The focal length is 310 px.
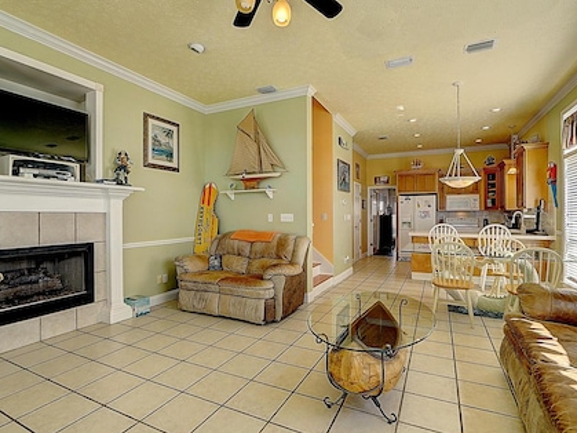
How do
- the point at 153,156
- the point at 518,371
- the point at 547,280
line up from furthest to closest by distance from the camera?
the point at 153,156, the point at 547,280, the point at 518,371

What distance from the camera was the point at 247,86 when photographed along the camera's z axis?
4.14 metres

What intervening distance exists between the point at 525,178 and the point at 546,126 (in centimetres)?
89

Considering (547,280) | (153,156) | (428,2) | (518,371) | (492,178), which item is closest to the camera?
(518,371)

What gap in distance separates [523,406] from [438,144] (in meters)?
7.04

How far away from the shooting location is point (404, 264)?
7.67 meters

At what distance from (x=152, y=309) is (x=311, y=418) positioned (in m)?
2.81

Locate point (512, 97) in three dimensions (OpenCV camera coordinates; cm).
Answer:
(334, -178, 460)

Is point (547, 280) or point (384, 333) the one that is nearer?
point (384, 333)

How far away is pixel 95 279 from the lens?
338 centimetres

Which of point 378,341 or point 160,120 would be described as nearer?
point 378,341

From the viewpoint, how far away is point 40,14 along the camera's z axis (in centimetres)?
266

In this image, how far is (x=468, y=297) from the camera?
132 inches

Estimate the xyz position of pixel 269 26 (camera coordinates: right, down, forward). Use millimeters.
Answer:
(-178, -1731, 2797)

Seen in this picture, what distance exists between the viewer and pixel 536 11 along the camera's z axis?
2609 mm

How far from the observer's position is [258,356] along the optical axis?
2.66m

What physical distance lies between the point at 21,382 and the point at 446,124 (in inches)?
275

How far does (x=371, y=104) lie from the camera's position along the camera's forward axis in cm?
485

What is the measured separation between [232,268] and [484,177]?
695cm

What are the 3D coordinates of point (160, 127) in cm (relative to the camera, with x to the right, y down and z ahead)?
(-175, -121, 417)

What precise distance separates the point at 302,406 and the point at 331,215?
137 inches

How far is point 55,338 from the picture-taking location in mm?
2998

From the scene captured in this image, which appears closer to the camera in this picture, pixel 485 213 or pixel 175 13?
pixel 175 13
